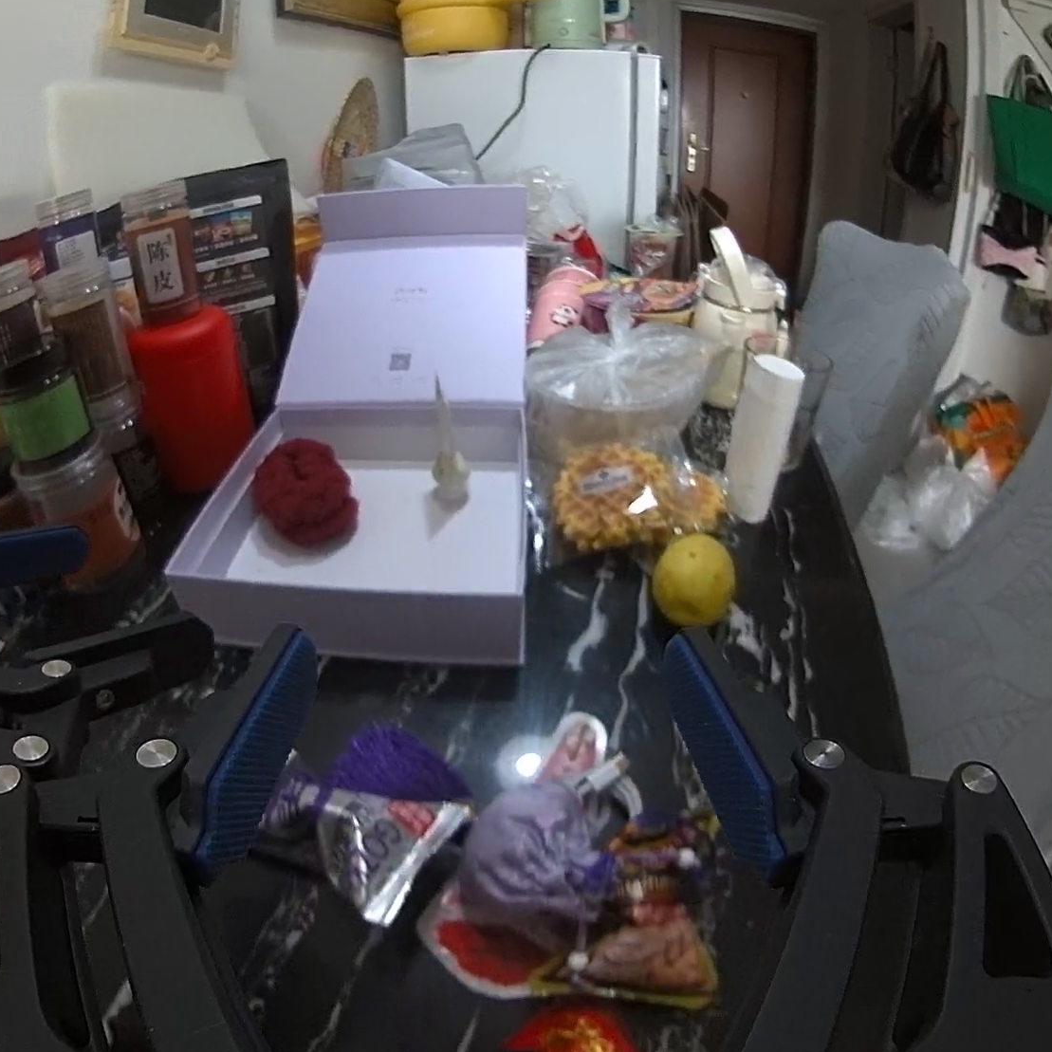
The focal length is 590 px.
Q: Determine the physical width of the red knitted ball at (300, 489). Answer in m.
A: Best guess: 0.069 metres.
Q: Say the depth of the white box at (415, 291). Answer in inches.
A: It's about 21.6 inches away.
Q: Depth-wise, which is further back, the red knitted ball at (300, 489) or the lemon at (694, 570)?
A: The more distant is the red knitted ball.
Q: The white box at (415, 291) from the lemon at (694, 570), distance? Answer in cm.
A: It's about 37.6 centimetres.
